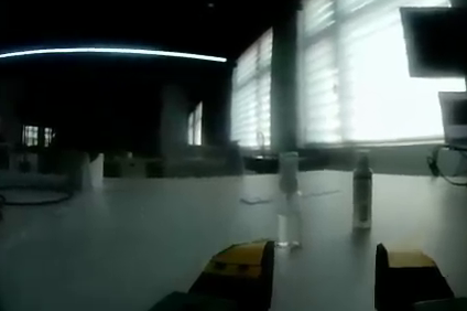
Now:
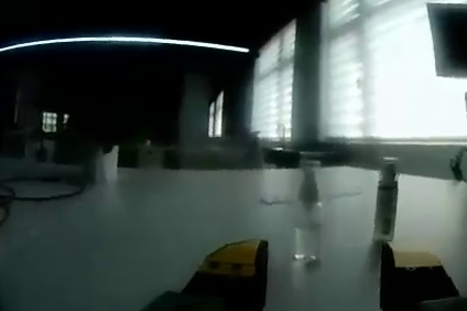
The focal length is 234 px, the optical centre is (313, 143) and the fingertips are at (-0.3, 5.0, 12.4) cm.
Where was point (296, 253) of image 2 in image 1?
[280, 241]
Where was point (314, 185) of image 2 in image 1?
[293, 175]
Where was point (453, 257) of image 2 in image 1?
[438, 249]
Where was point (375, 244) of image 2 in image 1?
[354, 231]
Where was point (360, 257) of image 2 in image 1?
[342, 245]
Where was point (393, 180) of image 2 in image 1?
[368, 170]
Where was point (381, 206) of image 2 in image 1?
[357, 194]
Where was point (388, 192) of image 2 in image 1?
[363, 181]
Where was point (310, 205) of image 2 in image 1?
[290, 193]
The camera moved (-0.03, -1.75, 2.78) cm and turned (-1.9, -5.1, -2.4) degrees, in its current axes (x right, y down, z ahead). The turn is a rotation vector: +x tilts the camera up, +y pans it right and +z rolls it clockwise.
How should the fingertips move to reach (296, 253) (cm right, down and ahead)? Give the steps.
Same point in image 1: (280, 241)
Lens distortion: too large to triangulate
Depth by eye: about 27.6 cm
Right of the camera: about -2.1 cm
Down from the camera: about 14.1 cm
From the fingertips = (right, down, depth) - fingertips = (-2.1, 14.1, 27.6) - (-0.3, 5.0, 12.4) = (-1.8, 9.1, 15.2) cm
Would closing now pinch that exact spot? no
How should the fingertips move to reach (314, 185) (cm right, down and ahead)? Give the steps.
Same point in image 1: (293, 175)
Lens distortion: too large to triangulate
Depth by eye: about 25.8 cm
Right of the camera: about 0.1 cm
Down from the camera: about 4.8 cm
From the fingertips = (right, down, depth) - fingertips = (0.1, 4.8, 25.8) - (-0.3, 5.0, 12.4) = (0.4, -0.2, 13.4) cm
Would closing now pinch that exact spot? no
